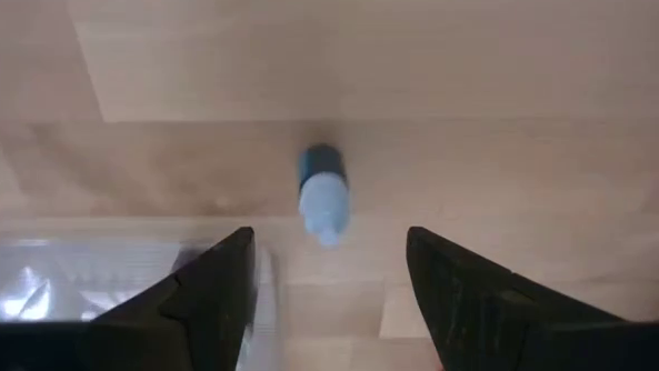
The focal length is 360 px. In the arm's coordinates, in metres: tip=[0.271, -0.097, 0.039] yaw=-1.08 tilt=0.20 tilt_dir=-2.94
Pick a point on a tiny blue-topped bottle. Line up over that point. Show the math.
Tiny blue-topped bottle: at (321, 193)
Spot straight below the gripper: (337, 212)
Offset right in the picture ≈ -0.005 m
Offset up in the picture ≈ 0.003 m
Picture right, in the arm's axes = (cos(yaw), sin(yaw)) = (cos(-1.08), sin(-1.08)) = (0.471, -0.882)
Picture up, in the arm's axes = (-sin(yaw), cos(yaw)) = (0.882, 0.471)
Move = offset right × picture right + offset up × picture up = -0.005 × (0.471, -0.882) + 0.003 × (0.882, 0.471) = (0.000, 0.006) m
Target = tip + move = (0.271, -0.097) + (0.000, 0.006) = (0.271, -0.091) m
Length of the move = √(0.000² + 0.006²) = 0.006 m
Already lined up (within 0.02 m)? 0.006 < 0.02, so yes
